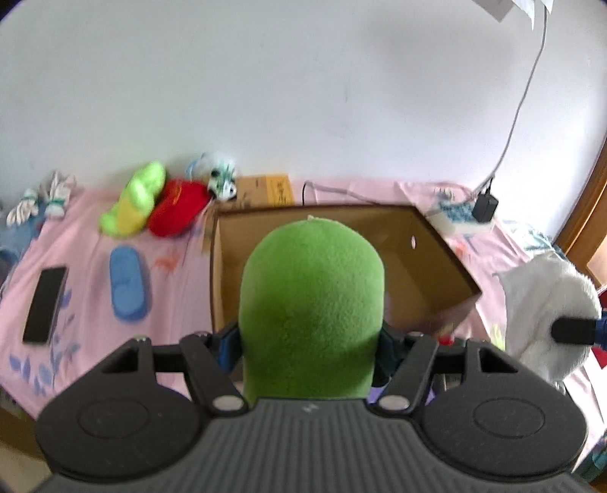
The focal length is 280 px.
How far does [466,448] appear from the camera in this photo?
0.041m

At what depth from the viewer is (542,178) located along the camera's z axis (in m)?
0.824

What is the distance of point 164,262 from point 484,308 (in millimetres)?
564

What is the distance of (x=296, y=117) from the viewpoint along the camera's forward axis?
1.822ft

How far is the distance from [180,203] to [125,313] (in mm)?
227

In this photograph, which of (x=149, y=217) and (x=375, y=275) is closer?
(x=375, y=275)

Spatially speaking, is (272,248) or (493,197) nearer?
(272,248)

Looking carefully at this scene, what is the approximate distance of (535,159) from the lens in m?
0.754

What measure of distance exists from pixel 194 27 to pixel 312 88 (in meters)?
0.281

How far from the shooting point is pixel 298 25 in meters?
0.415

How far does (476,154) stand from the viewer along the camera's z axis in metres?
0.705

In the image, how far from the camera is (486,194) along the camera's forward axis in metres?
0.536

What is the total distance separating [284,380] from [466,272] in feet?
1.031

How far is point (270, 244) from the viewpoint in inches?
4.54

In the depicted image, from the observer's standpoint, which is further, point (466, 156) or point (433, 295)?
point (466, 156)

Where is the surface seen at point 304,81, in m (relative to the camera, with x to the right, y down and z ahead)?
(-0.018, -0.348, 0.503)

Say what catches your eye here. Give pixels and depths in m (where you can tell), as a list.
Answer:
- phone [44,303]
- green plush [311,303]: 0.102 m
- open box [436,243]: 0.392 m
- lime-and-yellow toy [133,199]: 0.416 m
- red toy [178,207]: 0.466 m
- pink sheet [182,288]: 0.406 m

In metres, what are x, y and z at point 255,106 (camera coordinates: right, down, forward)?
(-0.119, -0.299, 0.519)
